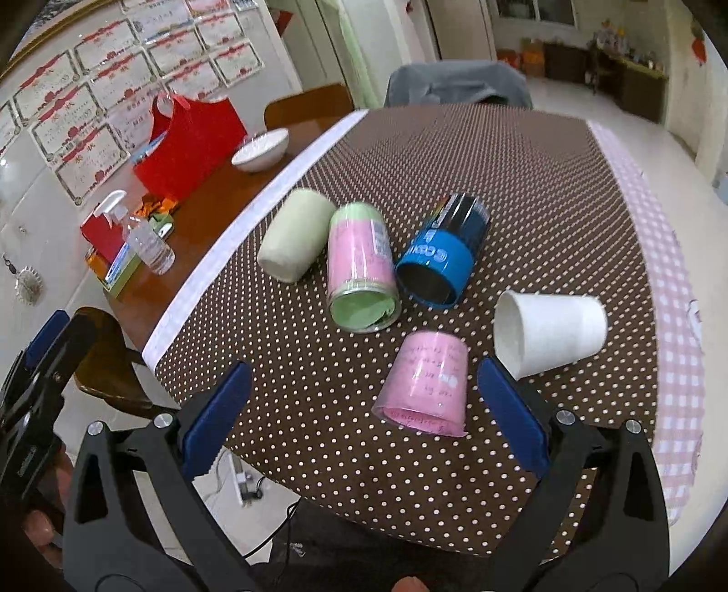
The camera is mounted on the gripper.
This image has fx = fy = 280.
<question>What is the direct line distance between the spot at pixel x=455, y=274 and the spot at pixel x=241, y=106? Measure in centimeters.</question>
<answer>around 135.2 cm</answer>
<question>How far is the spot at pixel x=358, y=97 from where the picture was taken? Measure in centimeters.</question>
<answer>around 209.3 cm</answer>
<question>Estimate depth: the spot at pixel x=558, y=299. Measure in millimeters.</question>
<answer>around 182 mm</answer>
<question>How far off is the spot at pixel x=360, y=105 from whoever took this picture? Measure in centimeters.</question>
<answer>around 215.8 cm</answer>
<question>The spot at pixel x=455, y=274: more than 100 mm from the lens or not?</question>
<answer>yes</answer>
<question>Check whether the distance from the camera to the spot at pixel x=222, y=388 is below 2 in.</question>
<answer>no</answer>
